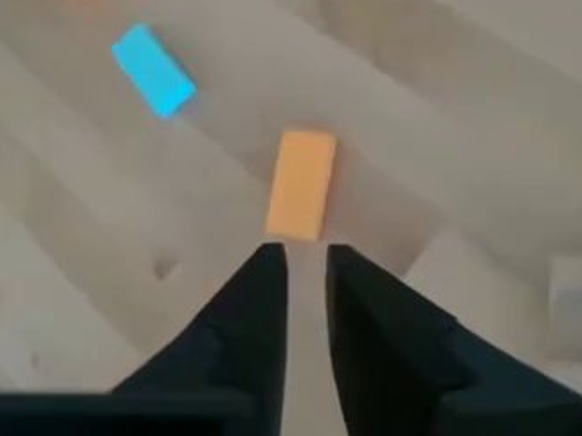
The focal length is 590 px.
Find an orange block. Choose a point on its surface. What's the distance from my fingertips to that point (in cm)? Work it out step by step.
Where the fingertips would meet: pixel (313, 267), depth: about 10.9 cm
Orange block: pixel (305, 159), depth: about 33.8 cm
Forward = object depth - fingertip depth = 33.8 - 10.9 = 22.9 cm
Right of the fingertips: about 1.8 cm
Down from the fingertips: about -2.3 cm
Total distance = sqrt(forward^2 + right^2 + down^2) = sqrt(22.9^2 + 1.8^2 + (-2.3)^2) = 23.1 cm
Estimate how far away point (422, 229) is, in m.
0.320
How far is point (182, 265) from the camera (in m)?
0.382
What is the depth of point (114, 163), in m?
0.411
